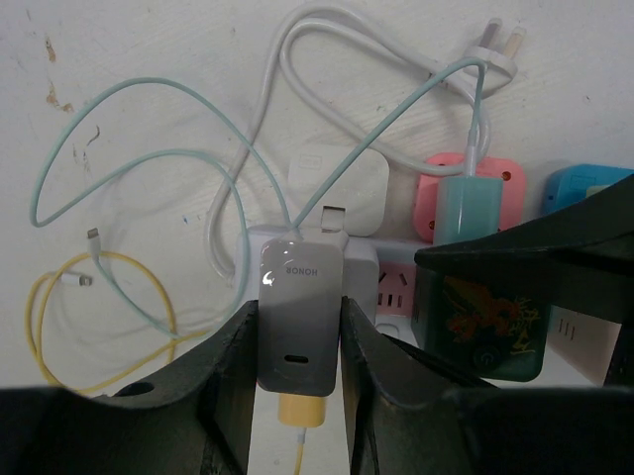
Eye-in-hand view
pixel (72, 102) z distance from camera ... 27.8cm
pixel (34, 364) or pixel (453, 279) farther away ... pixel (34, 364)
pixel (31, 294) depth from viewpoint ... 30.1cm
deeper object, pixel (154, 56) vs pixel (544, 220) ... pixel (154, 56)
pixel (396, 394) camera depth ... 6.3cm
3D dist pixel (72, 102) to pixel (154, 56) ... 7.0cm
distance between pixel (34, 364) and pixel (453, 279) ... 33.4cm
